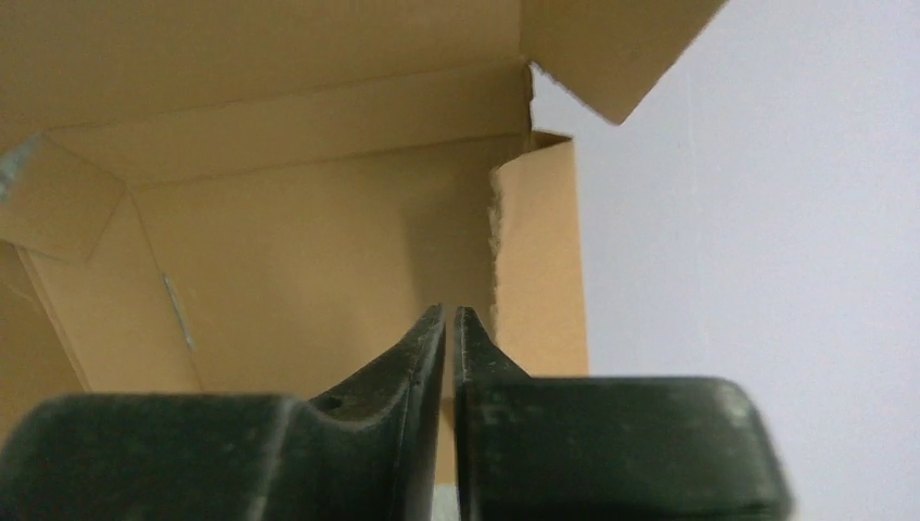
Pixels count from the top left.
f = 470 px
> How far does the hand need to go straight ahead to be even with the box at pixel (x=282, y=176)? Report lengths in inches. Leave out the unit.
5.8
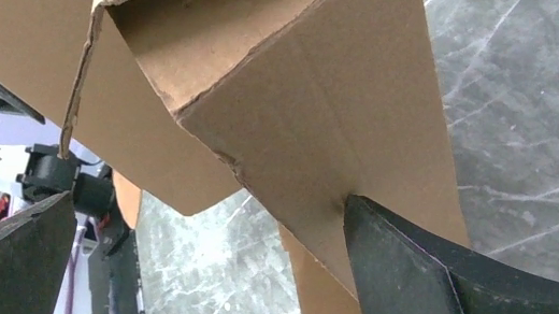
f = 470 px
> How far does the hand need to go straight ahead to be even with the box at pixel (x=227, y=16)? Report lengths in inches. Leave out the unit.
0.3
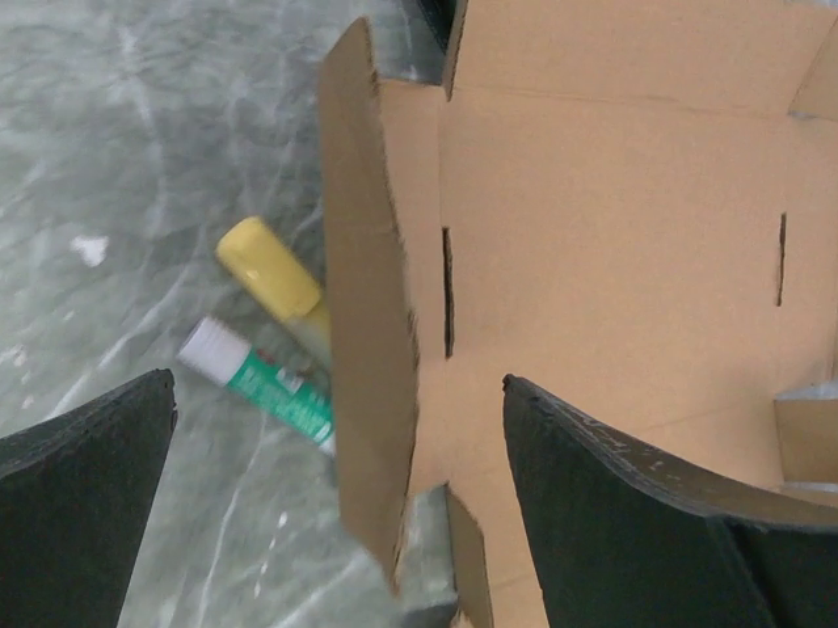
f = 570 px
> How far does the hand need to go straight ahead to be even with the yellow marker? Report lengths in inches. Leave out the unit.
3.2
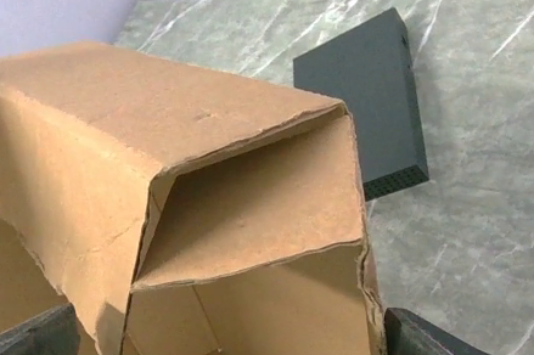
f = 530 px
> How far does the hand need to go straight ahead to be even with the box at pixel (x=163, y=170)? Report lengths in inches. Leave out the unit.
0.8
